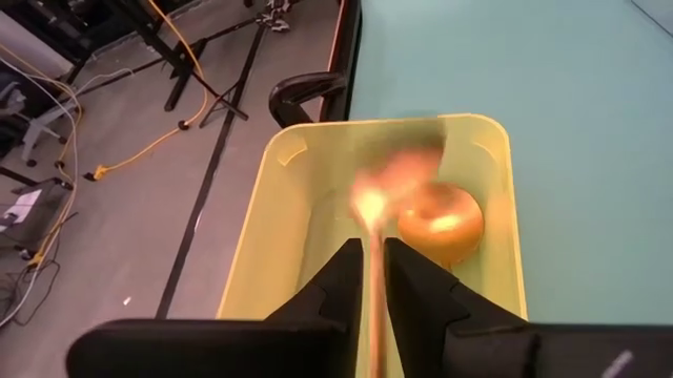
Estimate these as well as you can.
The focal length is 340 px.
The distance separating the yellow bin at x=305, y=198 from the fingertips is 122 millimeters.
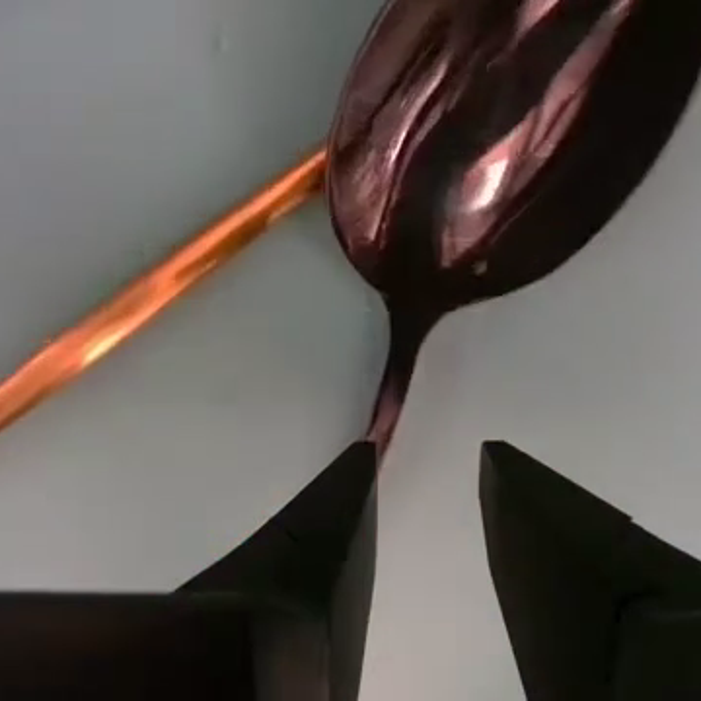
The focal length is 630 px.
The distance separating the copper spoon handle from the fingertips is 67 millimeters.
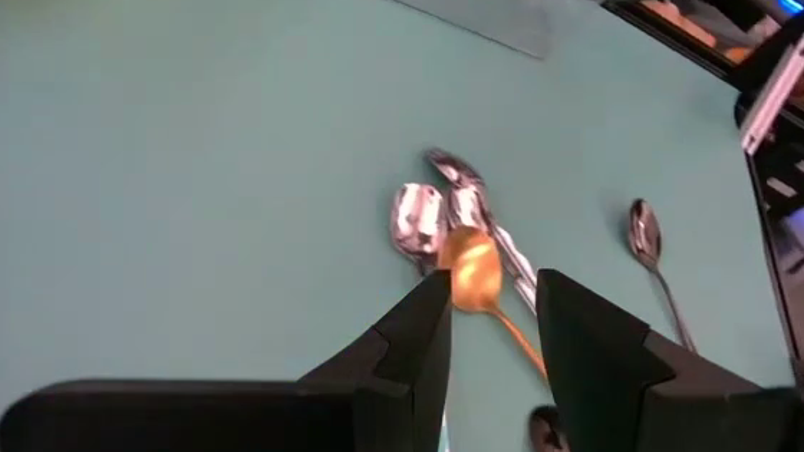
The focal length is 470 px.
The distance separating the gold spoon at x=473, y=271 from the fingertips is 162 millimeters.
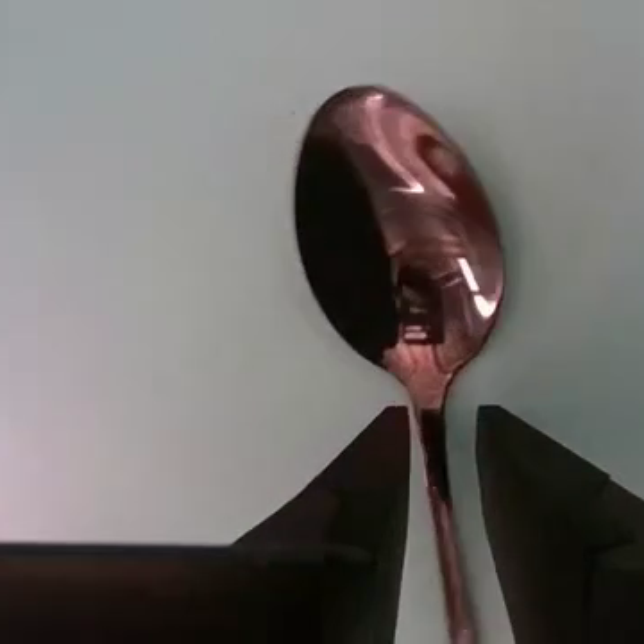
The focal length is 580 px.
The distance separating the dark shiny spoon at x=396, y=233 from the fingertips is 38 millimeters.
